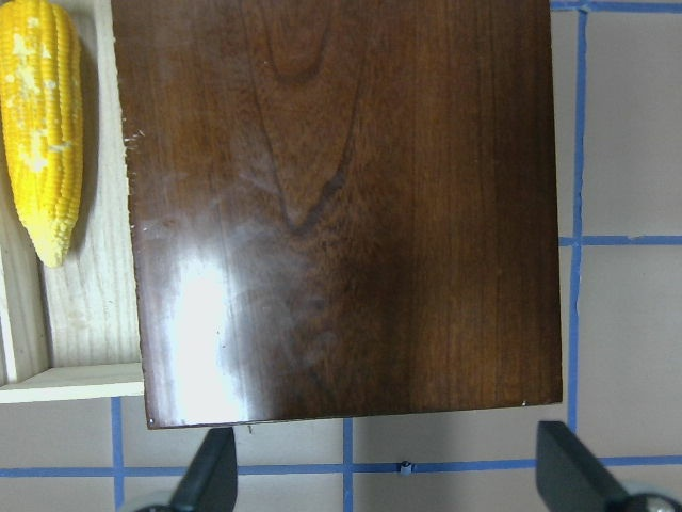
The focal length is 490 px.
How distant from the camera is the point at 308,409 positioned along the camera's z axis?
0.305 metres

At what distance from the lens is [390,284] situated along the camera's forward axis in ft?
0.987

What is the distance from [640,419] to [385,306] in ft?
1.313

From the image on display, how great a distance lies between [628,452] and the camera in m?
0.533

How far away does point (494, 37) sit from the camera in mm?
293

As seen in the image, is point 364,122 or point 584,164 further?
point 584,164

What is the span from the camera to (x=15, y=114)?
327 millimetres

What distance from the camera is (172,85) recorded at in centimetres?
28.9

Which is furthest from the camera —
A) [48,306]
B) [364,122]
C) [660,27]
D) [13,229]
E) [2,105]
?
[660,27]

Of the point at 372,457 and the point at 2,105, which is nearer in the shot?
the point at 2,105

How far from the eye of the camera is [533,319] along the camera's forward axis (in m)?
0.305

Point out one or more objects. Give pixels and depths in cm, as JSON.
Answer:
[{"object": "corn", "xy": [42, 129], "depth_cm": 33.1}, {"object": "drawer", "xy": [91, 310], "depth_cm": 39.2}]

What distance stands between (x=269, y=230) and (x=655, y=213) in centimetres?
43.3

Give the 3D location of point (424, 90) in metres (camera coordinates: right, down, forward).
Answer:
(0.048, -0.100, 0.294)

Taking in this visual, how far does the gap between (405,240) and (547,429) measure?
0.173m

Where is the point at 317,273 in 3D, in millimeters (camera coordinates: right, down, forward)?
(-16, 9, 299)

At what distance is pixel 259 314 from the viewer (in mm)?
300

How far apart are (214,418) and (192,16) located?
0.239m
